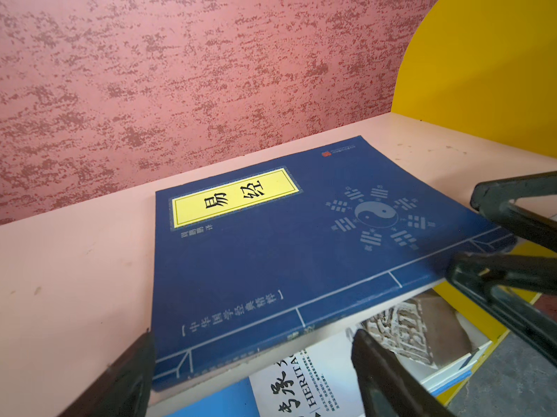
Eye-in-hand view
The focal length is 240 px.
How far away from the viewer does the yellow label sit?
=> 17.5 centimeters.
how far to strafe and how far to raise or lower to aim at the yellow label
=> Left: 1.3 centimeters, up: 1.6 centimeters.
